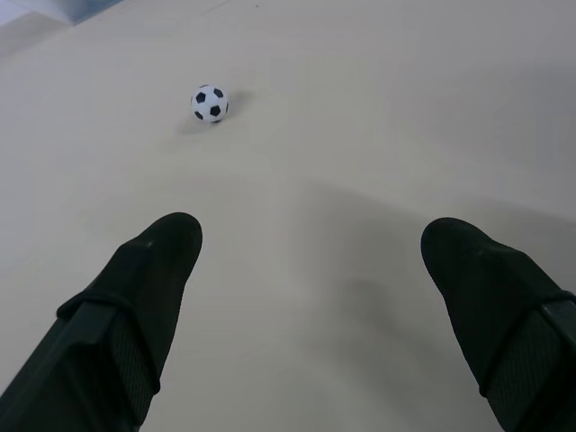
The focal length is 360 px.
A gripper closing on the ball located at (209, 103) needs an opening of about 3 centimeters.
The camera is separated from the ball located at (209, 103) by 24 centimeters.
